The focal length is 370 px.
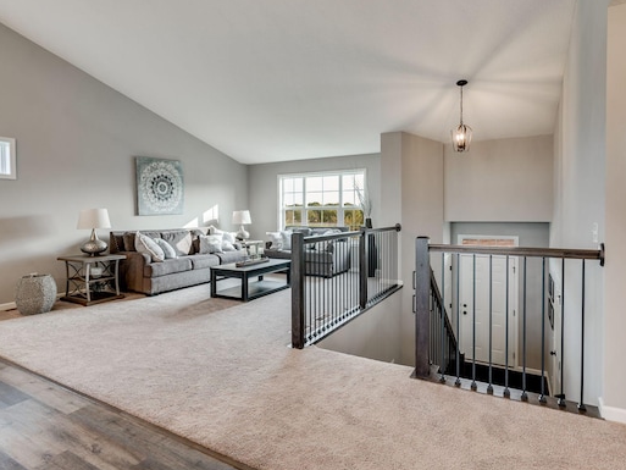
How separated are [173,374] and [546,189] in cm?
602

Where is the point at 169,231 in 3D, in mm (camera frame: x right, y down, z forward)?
(-2494, -69, 6328)

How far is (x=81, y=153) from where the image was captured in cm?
544

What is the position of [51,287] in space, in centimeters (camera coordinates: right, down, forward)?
(-325, 65, 453)

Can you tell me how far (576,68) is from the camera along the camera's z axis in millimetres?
3007

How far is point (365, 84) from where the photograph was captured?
182 inches

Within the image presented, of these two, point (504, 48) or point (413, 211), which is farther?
point (413, 211)

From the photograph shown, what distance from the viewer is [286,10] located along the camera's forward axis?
3572 millimetres

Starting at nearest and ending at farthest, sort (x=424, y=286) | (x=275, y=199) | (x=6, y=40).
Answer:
(x=424, y=286) < (x=6, y=40) < (x=275, y=199)

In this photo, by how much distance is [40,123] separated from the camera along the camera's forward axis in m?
4.96

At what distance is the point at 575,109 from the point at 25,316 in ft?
19.9

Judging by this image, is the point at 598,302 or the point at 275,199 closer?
the point at 598,302

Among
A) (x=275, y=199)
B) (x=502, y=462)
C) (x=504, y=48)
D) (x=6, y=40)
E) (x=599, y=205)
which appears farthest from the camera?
(x=275, y=199)

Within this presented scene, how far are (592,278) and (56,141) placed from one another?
628cm

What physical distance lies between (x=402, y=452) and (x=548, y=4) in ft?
11.7

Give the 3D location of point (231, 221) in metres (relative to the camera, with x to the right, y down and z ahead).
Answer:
(-1.84, -0.31, 8.21)

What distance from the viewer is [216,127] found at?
672 cm

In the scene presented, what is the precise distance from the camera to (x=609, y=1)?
190cm

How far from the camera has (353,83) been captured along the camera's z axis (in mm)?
4628

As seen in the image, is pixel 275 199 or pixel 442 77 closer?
pixel 442 77

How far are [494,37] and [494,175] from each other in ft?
10.6

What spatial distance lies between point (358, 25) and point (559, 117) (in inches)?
117

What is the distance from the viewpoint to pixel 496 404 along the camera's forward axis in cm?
227
